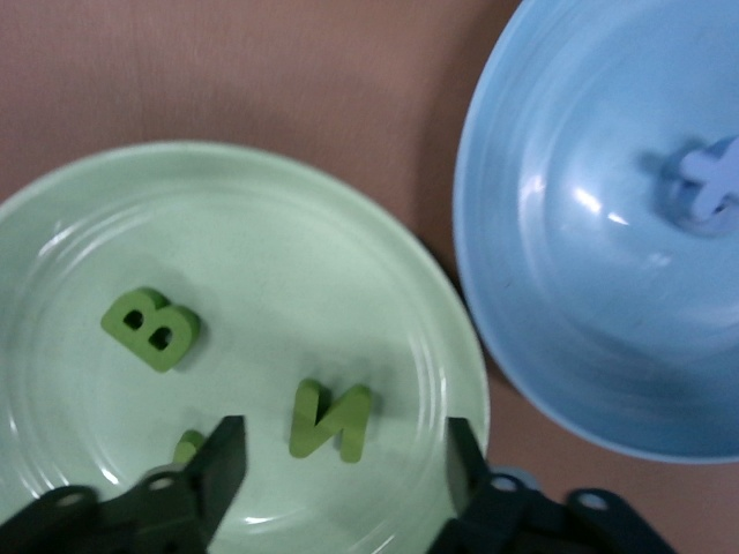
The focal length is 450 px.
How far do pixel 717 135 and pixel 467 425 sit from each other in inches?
5.52

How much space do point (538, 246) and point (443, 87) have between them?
6.8 centimetres

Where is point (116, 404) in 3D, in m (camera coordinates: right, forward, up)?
(-0.103, 0.179, -0.049)

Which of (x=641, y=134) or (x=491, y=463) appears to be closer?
(x=641, y=134)

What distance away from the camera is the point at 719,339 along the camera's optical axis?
0.181 metres

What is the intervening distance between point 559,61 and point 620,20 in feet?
0.084

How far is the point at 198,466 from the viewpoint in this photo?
0.121 meters

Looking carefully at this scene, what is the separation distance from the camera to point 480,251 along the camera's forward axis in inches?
6.07

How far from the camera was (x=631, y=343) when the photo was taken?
0.179 meters

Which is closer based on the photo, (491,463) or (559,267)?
(559,267)

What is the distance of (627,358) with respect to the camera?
179mm

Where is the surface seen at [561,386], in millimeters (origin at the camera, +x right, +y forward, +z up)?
(71, 168, -39)

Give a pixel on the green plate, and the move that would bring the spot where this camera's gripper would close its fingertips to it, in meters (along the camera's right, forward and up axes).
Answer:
(381, 278), offset (0.013, 0.002, 0.063)

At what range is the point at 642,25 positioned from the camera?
0.500ft

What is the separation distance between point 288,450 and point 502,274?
113 millimetres

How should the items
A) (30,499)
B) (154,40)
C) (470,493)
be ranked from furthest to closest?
(30,499), (154,40), (470,493)

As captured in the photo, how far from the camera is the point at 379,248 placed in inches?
6.14

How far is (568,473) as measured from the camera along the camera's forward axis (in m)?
0.197
